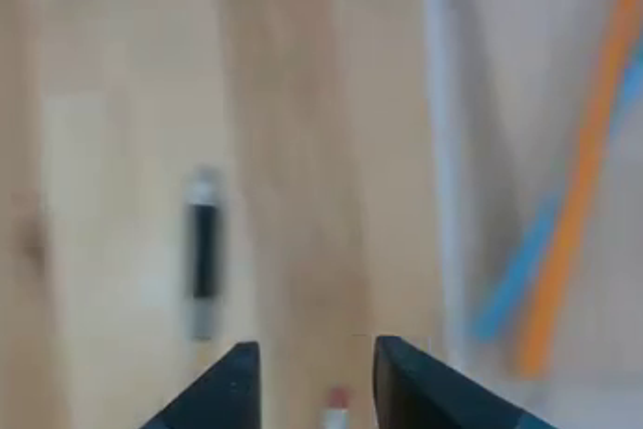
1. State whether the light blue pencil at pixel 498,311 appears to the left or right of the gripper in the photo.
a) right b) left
a)
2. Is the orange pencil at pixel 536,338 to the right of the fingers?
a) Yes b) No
a)
